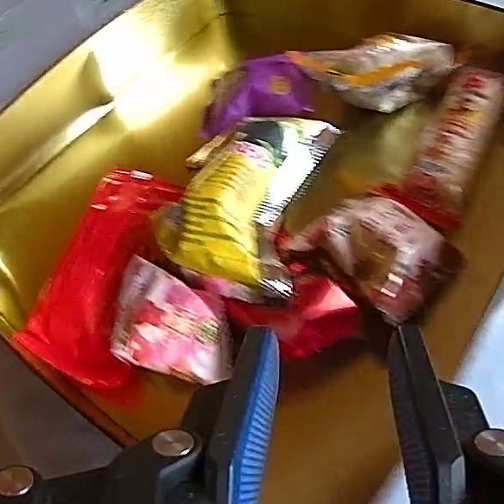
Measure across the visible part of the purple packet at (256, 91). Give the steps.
True span ~ 5.5 cm
Endpoints: (210, 103), (308, 79)
Span in the image = sqrt((308 - 210)**2 + (103 - 79)**2) = 101 px
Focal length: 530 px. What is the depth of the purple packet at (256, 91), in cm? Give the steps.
Depth = focal length * true span / span in the image = 530 * 5.5 / 101 = 28.9 cm
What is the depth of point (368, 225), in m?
0.221
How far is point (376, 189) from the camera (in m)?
0.244
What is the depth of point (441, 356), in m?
0.208
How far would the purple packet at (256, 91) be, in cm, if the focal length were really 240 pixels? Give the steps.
Depth = focal length * true span / span in the image = 240 * 5.5 / 101 = 13.1 cm
